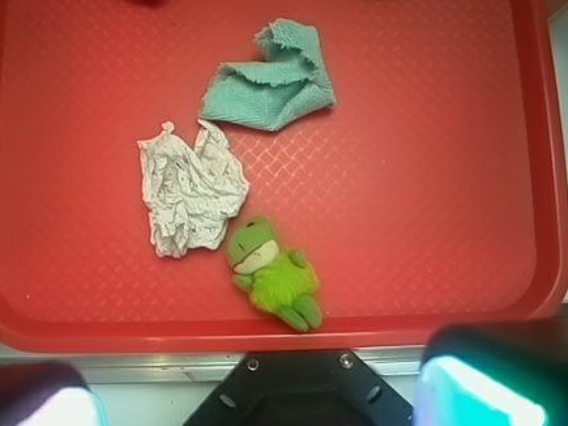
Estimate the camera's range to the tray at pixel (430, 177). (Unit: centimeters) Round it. 30 cm
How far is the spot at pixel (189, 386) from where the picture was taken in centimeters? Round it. 28 cm
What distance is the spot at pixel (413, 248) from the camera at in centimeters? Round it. 29 cm
